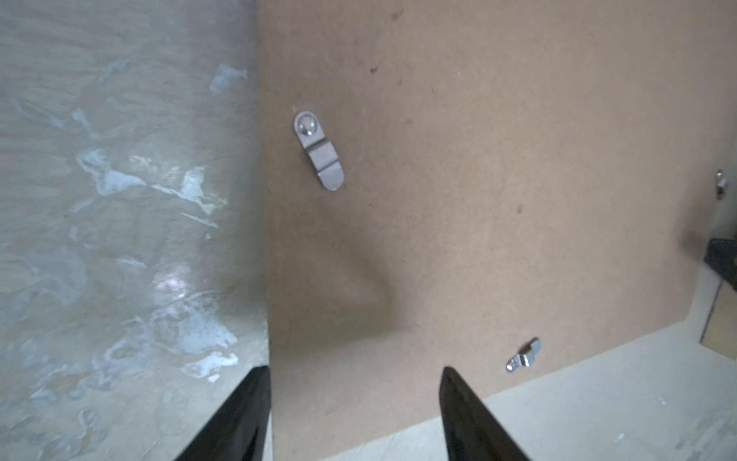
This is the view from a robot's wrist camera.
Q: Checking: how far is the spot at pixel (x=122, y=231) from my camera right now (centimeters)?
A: 9.4cm.
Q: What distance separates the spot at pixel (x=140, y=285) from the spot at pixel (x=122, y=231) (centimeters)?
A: 1.9cm.
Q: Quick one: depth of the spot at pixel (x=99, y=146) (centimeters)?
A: 8.6cm.
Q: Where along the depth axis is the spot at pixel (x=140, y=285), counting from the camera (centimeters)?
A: 9.9cm.
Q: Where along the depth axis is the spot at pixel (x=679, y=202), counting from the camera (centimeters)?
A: 18.5cm.
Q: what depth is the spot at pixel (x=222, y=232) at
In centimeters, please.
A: 10.5cm.
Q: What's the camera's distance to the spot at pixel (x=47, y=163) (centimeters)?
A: 8.2cm.
